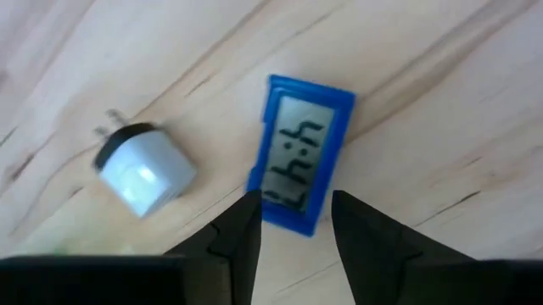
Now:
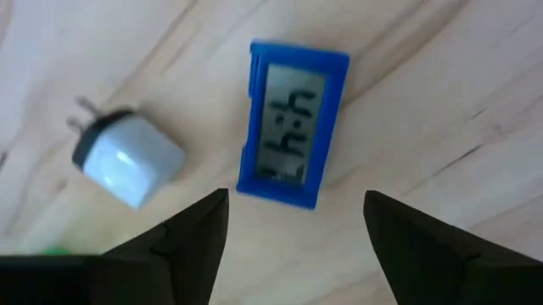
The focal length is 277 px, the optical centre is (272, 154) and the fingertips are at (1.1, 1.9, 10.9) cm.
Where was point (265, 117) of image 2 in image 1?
[274, 142]
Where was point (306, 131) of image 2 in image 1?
[311, 159]
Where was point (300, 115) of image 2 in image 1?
[307, 144]
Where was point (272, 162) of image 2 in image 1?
[276, 186]
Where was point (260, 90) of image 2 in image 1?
[272, 117]
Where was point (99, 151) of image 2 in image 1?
[119, 157]
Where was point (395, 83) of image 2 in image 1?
[397, 125]
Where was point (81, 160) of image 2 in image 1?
[102, 164]
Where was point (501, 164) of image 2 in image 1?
[499, 213]
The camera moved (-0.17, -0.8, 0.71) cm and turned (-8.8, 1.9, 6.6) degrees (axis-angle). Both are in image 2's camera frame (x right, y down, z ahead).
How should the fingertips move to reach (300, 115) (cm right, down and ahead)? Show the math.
Same point in image 1: (307, 144)
Lens distortion: small
Corrected for the turn = (307, 144) rotated by (8.8, -1.9, -6.6) degrees = (294, 98)
Disparity in y = 98 - 115 = -17 px
Pixels from centre = 98 - 154 = -56 px
Depth = (focal length * move down - pixels from centre * move ahead) / disparity = (277 * (-0.8) - (-56) * 0.71) / (-17) = (-221.6 - (-39.76)) / (-17) = -181.84 / (-17) = 10.7 cm
Right of the camera = (x - centre x) * depth / focal length = (300 - 272) * 10.7 / 277 = 1.1 cm
Down from the camera = (y - centre y) * depth / focal length = (115 - 154) * 10.7 / 277 = -1.5 cm
From the fingertips = (right, down, depth) - fingertips = (1.1, -1.5, 10.7) - (1.1, 1.9, 10.9) = (0.0, -3.4, -0.2) cm
Between the fingers? no
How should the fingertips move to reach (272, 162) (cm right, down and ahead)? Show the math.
Same point in image 1: (276, 186)
Lens distortion: small
Corrected for the turn = (276, 186) rotated by (8.8, -1.9, -6.6) degrees = (268, 143)
Disparity in y = 143 - 162 = -19 px
Pixels from centre = 143 - 154 = -11 px
Depth = (focal length * move down - pixels from centre * move ahead) / disparity = (277 * (-0.8) - (-11) * 0.71) / (-19) = (-221.6 - (-7.81)) / (-19) = -213.79 / (-19) = 11.3 cm
Right of the camera = (x - centre x) * depth / focal length = (272 - 272) * 11.3 / 277 = 0.0 cm
Down from the camera = (y - centre y) * depth / focal length = (162 - 154) * 11.3 / 277 = 0.3 cm
From the fingertips = (right, down, depth) - fingertips = (0.0, 0.3, 11.3) - (1.1, 1.9, 10.9) = (-1.1, -1.6, 0.4) cm
Between the fingers? maybe
